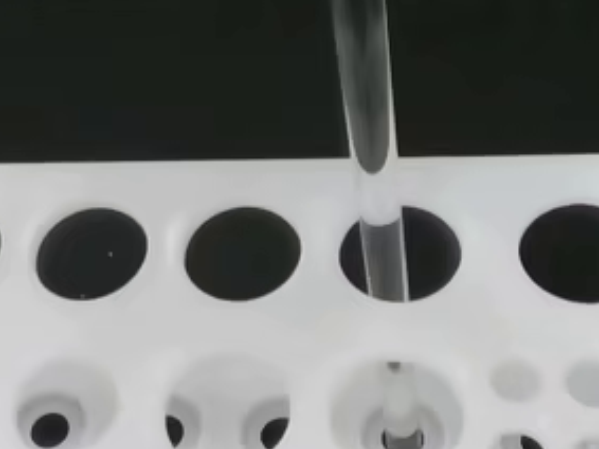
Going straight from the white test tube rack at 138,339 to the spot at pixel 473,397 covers 2.3 inches.
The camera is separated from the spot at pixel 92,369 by 8.9 inches.
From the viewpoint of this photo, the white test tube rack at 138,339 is 8.9 inches away.
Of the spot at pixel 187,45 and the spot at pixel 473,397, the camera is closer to the spot at pixel 473,397.
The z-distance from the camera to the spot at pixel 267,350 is 8.8 inches.
